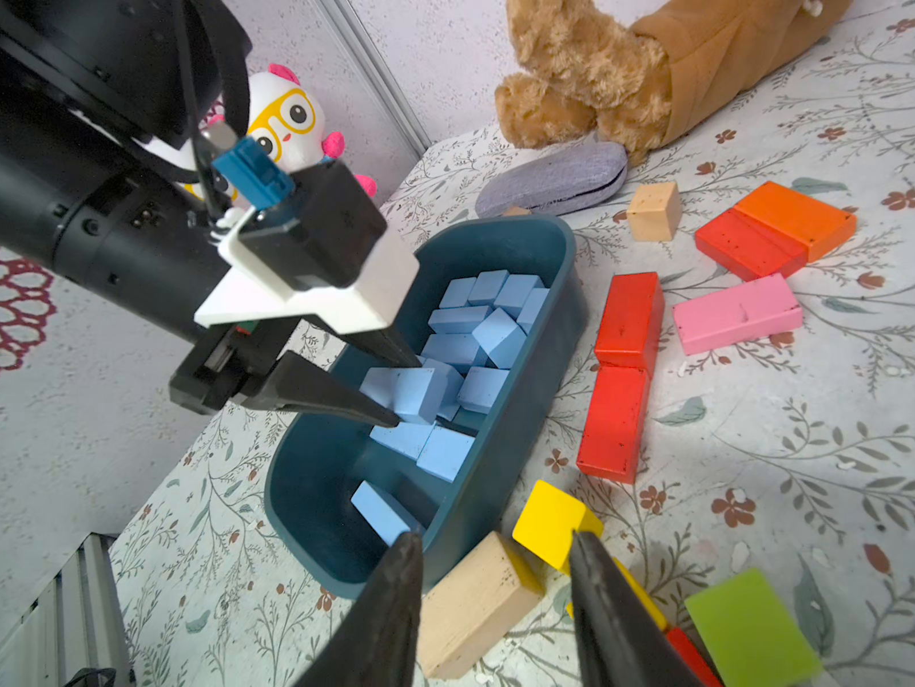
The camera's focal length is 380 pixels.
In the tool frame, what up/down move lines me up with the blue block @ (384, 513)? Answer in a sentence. It's 119 millimeters down in the gripper's frame.
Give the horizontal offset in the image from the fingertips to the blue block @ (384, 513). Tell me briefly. From here, 75 millimeters to the left.
